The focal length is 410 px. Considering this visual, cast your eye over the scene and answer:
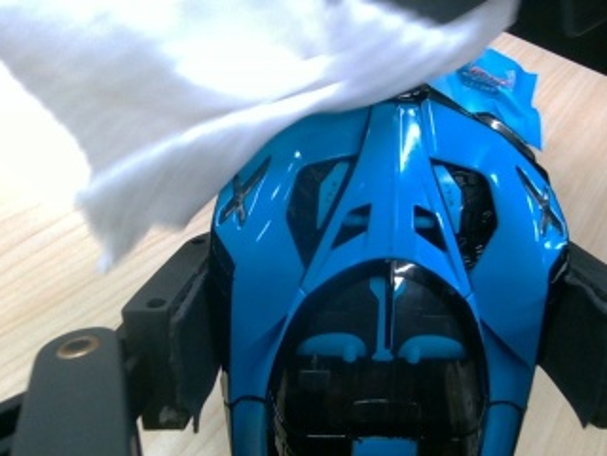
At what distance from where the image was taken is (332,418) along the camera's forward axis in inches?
2.82

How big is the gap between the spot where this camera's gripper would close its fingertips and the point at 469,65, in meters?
0.219

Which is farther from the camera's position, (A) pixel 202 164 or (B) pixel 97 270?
(B) pixel 97 270

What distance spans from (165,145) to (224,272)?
0.041 metres

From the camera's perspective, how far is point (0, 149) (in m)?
0.271

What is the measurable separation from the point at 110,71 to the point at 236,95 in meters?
0.029

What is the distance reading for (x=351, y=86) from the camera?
7.6 cm

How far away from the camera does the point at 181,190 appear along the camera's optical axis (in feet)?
0.339

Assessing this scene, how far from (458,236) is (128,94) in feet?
0.259

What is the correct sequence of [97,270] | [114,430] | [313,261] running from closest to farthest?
[114,430] → [313,261] → [97,270]

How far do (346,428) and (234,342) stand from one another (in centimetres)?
2.5

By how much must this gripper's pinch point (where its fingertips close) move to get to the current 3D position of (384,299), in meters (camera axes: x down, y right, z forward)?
(0.004, -0.005, -0.045)

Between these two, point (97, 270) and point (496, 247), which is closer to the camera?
point (496, 247)

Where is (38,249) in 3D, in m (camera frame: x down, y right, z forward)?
(0.011, -0.138, 0.225)

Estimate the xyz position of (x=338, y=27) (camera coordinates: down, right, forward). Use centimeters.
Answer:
(-4.1, 0.7, 8.3)

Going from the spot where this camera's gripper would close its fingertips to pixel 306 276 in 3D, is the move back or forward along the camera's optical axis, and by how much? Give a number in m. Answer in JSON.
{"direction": "back", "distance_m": 0.042}

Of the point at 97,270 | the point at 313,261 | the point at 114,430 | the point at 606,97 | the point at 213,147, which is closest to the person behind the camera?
the point at 114,430

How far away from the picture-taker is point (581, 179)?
0.302 meters

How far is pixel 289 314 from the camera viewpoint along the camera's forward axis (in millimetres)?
71

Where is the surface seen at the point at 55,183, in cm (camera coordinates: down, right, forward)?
(-2.7, -14.7, 25.6)

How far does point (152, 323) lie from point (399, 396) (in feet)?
0.140

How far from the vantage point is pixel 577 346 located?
0.226 feet

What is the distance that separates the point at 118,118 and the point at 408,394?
88 millimetres

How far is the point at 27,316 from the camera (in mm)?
201

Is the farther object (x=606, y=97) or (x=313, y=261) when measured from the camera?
(x=606, y=97)

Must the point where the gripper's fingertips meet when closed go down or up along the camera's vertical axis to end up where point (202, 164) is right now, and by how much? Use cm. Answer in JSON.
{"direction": "up", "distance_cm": 2.2}

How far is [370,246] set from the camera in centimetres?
6.7
